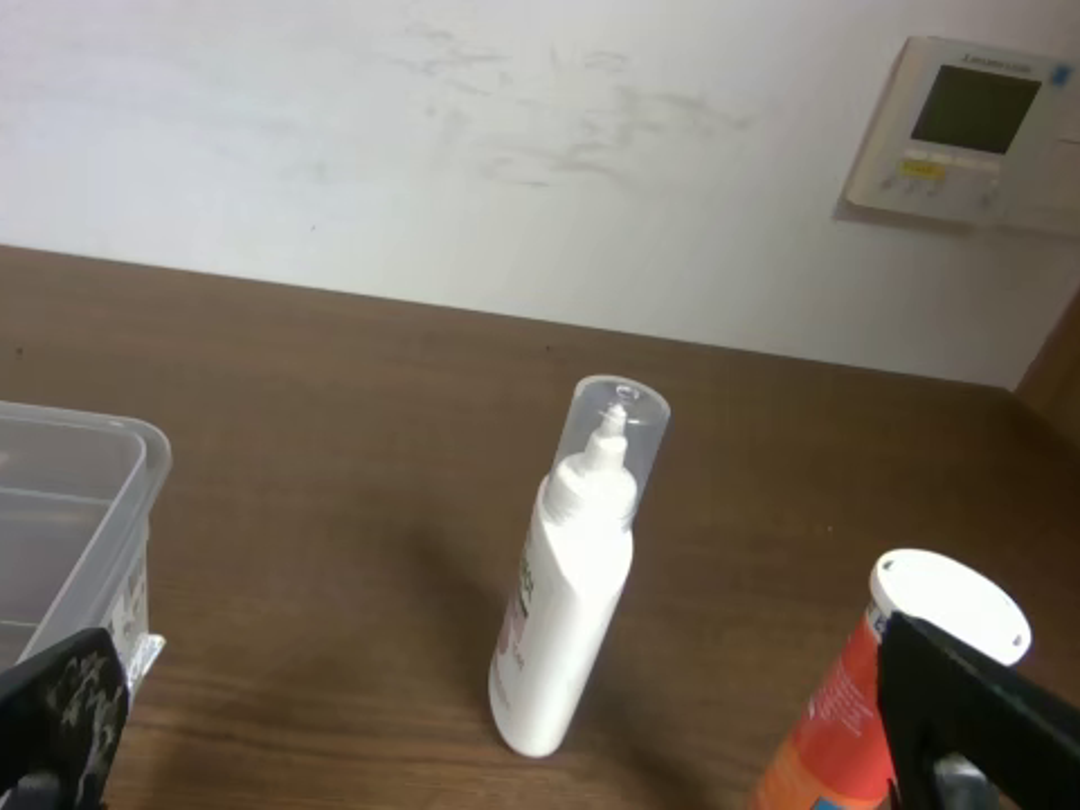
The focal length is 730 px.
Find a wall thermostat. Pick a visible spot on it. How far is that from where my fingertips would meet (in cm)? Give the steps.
Where the fingertips would meet: at (469, 670), depth ≈ 9.5 cm
Wall thermostat: at (964, 124), depth ≈ 53.9 cm
Forward = object depth - fingertip depth = 53.9 - 9.5 = 44.4 cm
Right of the fingertips ≈ 36.8 cm
Down from the fingertips ≈ -24.2 cm
Total distance = √(forward² + right² + down²) = √(44.4² + 36.8² + (-24.2)²) = 62.5 cm
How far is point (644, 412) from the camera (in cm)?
22.4
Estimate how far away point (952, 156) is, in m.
0.551
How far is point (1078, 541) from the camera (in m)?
0.467
